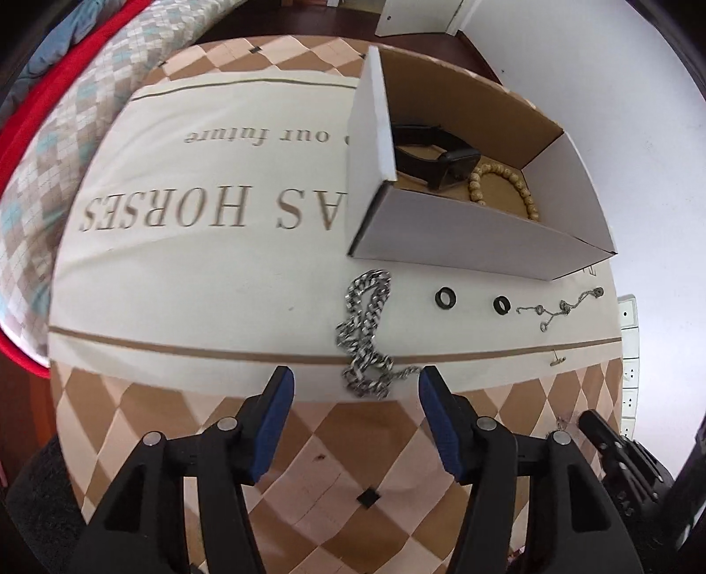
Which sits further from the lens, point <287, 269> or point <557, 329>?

My answer is point <557, 329>.

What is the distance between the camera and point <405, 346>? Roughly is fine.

Maybe 6 in.

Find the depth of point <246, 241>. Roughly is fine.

6 in.

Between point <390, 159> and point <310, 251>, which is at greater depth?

Point <310, 251>, it's more distant.

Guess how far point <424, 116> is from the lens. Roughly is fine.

7 in, roughly.

